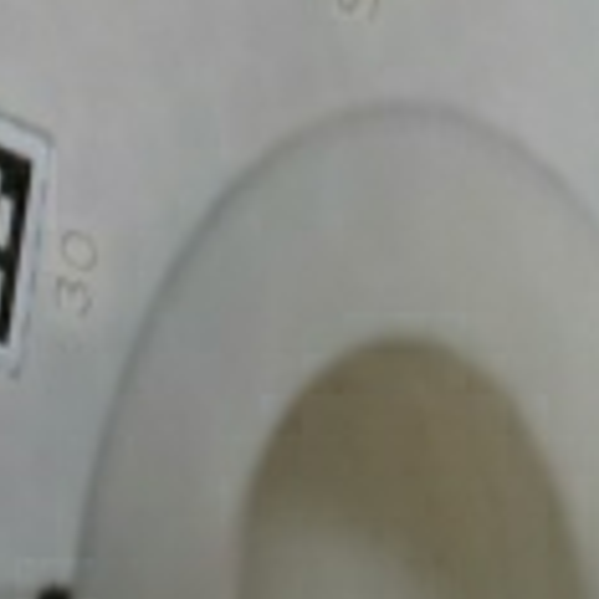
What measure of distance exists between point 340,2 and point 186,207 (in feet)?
0.129

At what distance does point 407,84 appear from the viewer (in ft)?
0.504

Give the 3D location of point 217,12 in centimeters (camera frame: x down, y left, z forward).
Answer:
(-2.8, 1.4, 13.7)

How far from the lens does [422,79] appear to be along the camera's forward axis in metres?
0.154

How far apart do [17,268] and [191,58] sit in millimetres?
34

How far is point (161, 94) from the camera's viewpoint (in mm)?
128

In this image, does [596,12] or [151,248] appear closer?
[151,248]

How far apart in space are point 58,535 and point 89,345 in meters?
0.026

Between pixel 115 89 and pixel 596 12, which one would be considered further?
pixel 596 12

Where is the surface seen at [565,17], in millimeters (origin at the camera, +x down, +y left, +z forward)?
(-31, -52, 157)

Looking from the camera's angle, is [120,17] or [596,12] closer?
[120,17]

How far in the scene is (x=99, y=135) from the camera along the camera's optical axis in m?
0.128

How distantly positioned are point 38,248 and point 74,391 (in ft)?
0.053

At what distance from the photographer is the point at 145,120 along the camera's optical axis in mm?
128

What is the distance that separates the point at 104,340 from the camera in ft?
0.436

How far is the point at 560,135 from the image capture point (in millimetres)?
160

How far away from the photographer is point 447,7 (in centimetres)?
15.3

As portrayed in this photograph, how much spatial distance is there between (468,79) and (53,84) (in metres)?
0.078

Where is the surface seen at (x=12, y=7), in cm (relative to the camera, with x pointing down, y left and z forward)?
(-2.6, 4.6, 12.9)

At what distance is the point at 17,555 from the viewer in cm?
15.0

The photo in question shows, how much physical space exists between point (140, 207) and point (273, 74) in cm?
2.8
